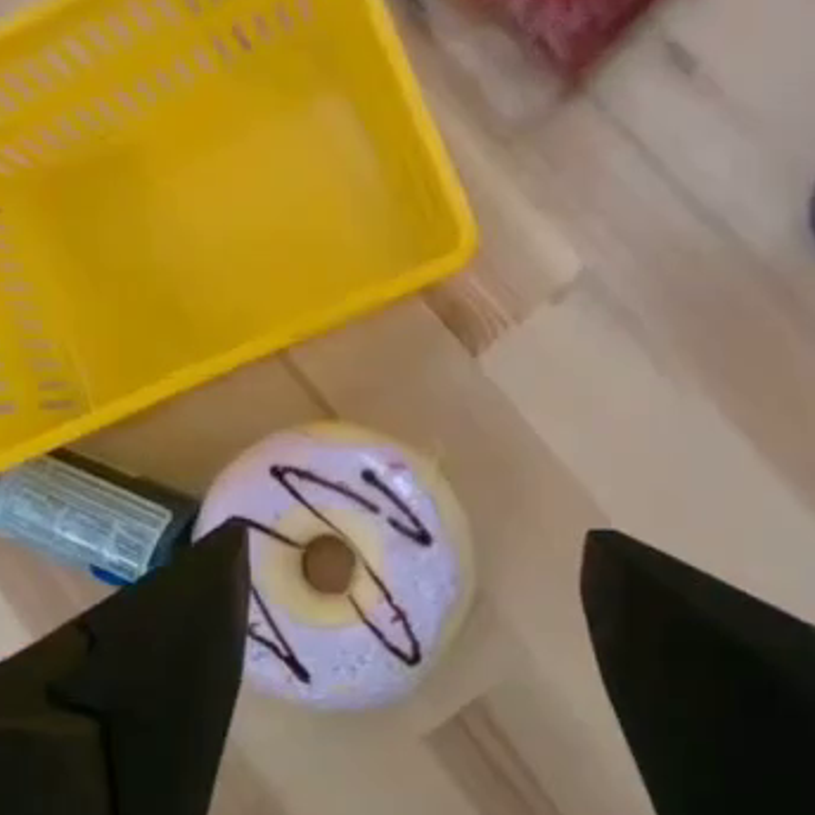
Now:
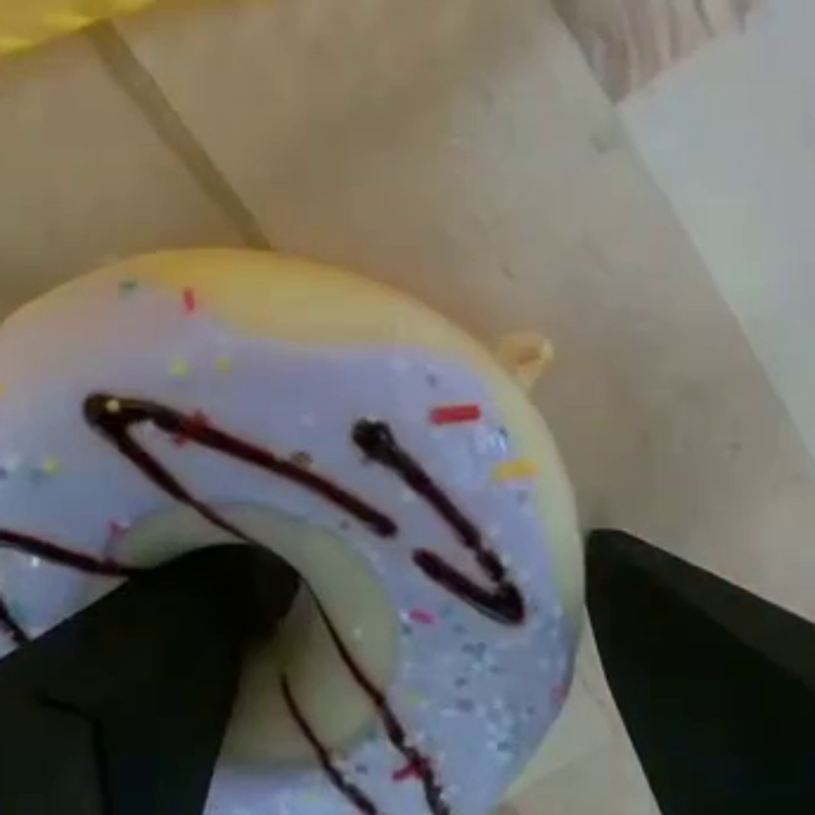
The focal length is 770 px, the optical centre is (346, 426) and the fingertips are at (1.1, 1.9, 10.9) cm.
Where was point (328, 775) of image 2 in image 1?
[364, 624]
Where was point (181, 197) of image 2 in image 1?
[305, 407]
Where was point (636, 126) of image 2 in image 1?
[485, 365]
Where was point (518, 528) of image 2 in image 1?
[425, 508]
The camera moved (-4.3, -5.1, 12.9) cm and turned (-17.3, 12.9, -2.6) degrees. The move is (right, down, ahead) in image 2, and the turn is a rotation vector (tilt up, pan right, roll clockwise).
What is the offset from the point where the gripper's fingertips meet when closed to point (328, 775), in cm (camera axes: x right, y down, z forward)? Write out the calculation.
Same point in image 1: (364, 624)
Lens distortion: small
Without the rotation = (364, 624) rotated by (17.3, -12.9, 2.6) degrees = (186, 385)
Shift in y = 385 - 775 = -390 px
Pixels from centre = 385 - 426 = -41 px
Depth = (focal length · move down - pixels from centre · move ahead) / shift = (770 · (-5.1) - (-41) · 12.9) / (-390) = (-3927 - (-528.9)) / (-390) = -3398.1 / (-390) = 8.7 cm
Right of the camera = (x - centre x) · depth / focal length = (328 - 346) · 8.7 / 770 = -0.2 cm
Down from the camera = (y - centre y) · depth / focal length = (775 - 426) · 8.7 / 770 = 3.9 cm
From the fingertips = (right, down, depth) - fingertips = (-0.2, 3.9, 8.7) - (1.1, 1.9, 10.9) = (-1.3, 2.0, -2.2) cm
Between the fingers? maybe
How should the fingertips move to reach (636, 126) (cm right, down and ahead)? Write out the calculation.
Same point in image 1: (485, 365)
Lens distortion: small
Without the rotation = (485, 365) rotated by (17.3, -12.9, 2.6) degrees = (321, 123)
Shift in x = 321 - 636 = -315 px
Pixels from centre = 321 - 346 = -25 px
Depth = (focal length · move right - pixels from centre · move ahead) / shift = (770 · (-4.3) - (-25) · 12.9) / (-315) = (-3311 - (-322.5)) / (-315) = -2988.5 / (-315) = 9.5 cm
Right of the camera = (x - centre x) · depth / focal length = (636 - 346) · 9.5 / 770 = 3.6 cm
Down from the camera = (y - centre y) · depth / focal length = (126 - 426) · 9.5 / 770 = -3.7 cm
From the fingertips = (right, down, depth) - fingertips = (3.6, -3.7, 9.5) - (1.1, 1.9, 10.9) = (2.5, -5.6, -1.4) cm
Between the fingers? no
